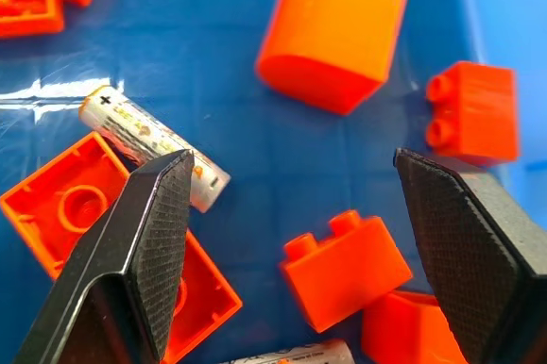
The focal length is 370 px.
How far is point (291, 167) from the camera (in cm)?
12.5
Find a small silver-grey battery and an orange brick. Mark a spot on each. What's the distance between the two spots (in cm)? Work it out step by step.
Small silver-grey battery: at (136, 132), depth ≈ 11.2 cm
Orange brick: at (327, 49), depth ≈ 10.1 cm
Offset across the image ≈ 5.9 cm
Depth offset = 11.2 - 10.1 = 1.1 cm
Straight-line distance = √(offset across the image² + depth offset²) = √(5.9² + 1.1²) = 6.0 cm
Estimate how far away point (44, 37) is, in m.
0.13
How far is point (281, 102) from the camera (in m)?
0.13
